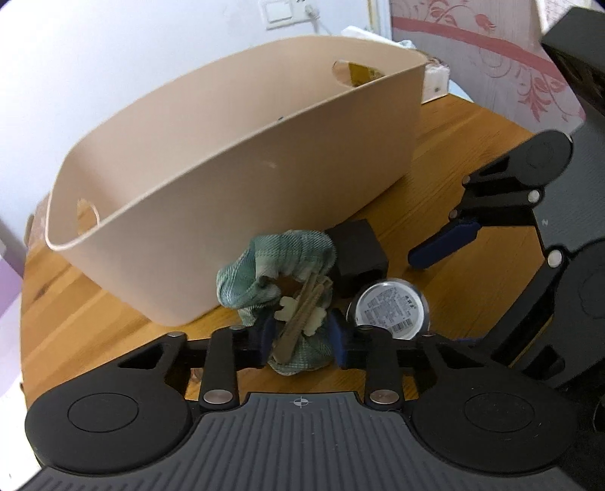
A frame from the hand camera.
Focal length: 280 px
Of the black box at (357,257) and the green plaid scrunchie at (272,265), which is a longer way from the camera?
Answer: The black box.
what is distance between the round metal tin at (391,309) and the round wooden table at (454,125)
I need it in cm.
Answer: 28.6 cm.
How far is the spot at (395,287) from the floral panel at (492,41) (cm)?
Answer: 76.8 cm.
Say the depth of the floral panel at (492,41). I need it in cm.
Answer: 45.2 cm.
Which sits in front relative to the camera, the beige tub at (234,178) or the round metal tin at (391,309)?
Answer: The beige tub.
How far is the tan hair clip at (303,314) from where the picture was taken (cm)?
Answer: 15.6 cm.
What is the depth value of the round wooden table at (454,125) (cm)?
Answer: 30.6 cm.
